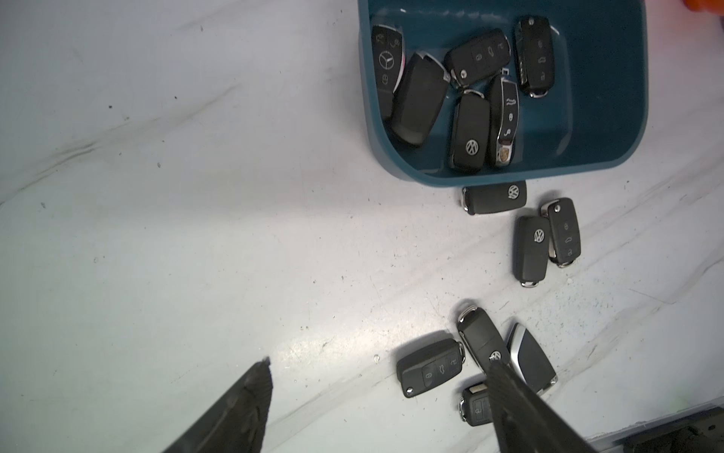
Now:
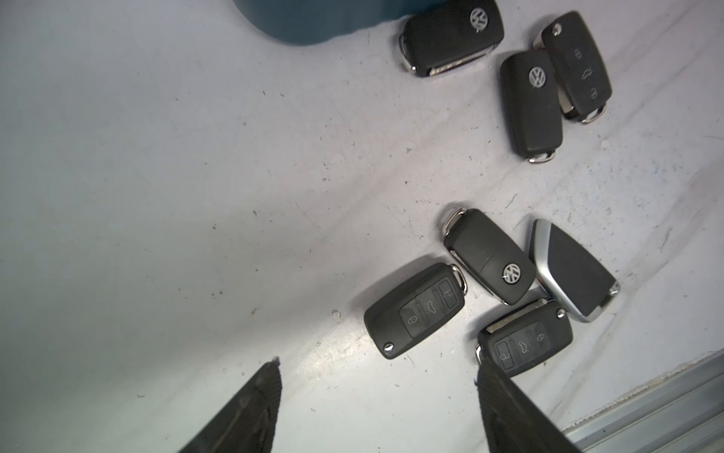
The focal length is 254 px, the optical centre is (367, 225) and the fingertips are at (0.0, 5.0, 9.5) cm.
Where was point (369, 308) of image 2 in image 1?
[400, 359]
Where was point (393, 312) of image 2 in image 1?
[418, 368]
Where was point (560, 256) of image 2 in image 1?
[526, 351]
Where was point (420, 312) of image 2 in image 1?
[435, 371]
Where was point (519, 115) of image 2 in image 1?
[522, 255]
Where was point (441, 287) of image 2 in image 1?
[451, 357]
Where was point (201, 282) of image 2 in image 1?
[296, 317]
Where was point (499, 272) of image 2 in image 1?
[487, 354]
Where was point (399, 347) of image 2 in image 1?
[415, 391]
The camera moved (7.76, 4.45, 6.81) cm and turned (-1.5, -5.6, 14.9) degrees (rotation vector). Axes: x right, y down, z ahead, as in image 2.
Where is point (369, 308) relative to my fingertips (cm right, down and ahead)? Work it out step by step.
Match in image 1: (400, 359)
Lens distortion: small
Without the rotation = (400, 359) rotated by (1.5, 5.6, -14.9) degrees = (458, 338)
Parallax in x = 458 - 369 = 89 px
Pixels from centre = 458 - 367 = 91 px
Depth = (focal length × move right - pixels from centre × move ahead) / parallax = (254 × 7.76 - 91 × 6.81) / 89 = (1971.04 - 619.71) / 89 = 1351.33 / 89 = 15.2 cm
Right of the camera ≈ 0.1 cm
Down from the camera ≈ 4.6 cm
Offset = (right, down, depth) - fingertips = (0.1, 4.6, 15.2) - (0.0, 5.0, 9.5) = (0.1, -0.4, 5.7) cm
If I closed now, would that point be between the fingertips? no
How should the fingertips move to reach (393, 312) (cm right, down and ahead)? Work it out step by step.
Match in image 1: (418, 368)
Lens distortion: small
Without the rotation = (418, 368) rotated by (1.5, 5.6, -14.9) degrees = (479, 342)
Parallax in x = 479 - 393 = 86 px
Pixels from centre = 479 - 367 = 112 px
Depth = (focal length × move right - pixels from centre × move ahead) / parallax = (254 × 7.76 - 112 × 6.81) / 86 = (1971.04 - 762.72) / 86 = 1208.32 / 86 = 14.1 cm
Right of the camera ≈ 1.4 cm
Down from the camera ≈ 4.5 cm
Offset = (right, down, depth) - fingertips = (1.4, 4.5, 14.1) - (0.0, 5.0, 9.5) = (1.4, -0.5, 4.6) cm
If I closed now, would that point be between the fingertips? no
